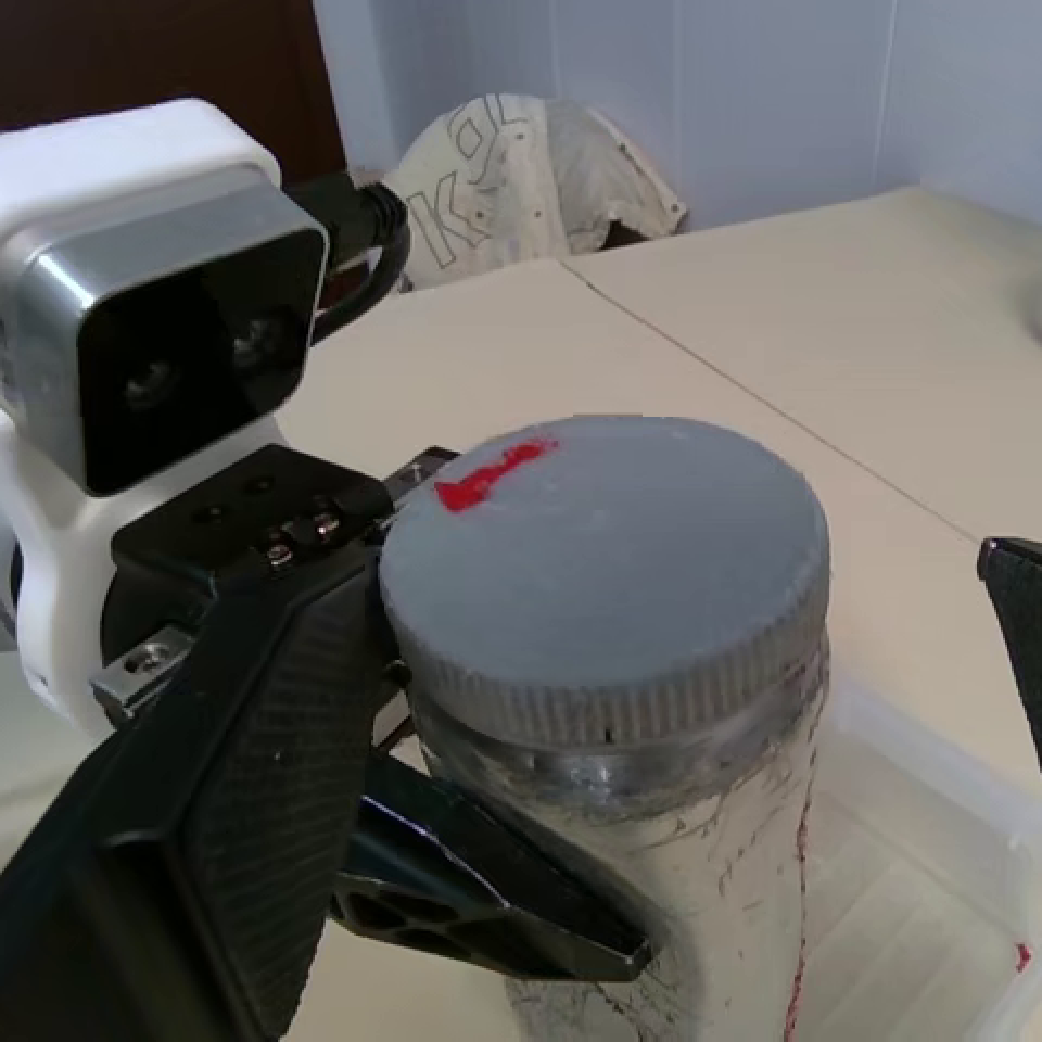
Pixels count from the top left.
Depth to the box near (925, 880), please. Answer in cm. Tell me briefly.
The box near (925, 880) sits 24.5 cm from the camera.

Looking at the lid near (598, 574), how wide is it? Answer in cm. Tell me briefly.
The lid near (598, 574) has a width of 4.7 cm.

Work out how far the lid near (598, 574) is from the camera's viewpoint. Answer in cm. Tell me briefly.
The distance from the camera to the lid near (598, 574) is 9.1 cm.

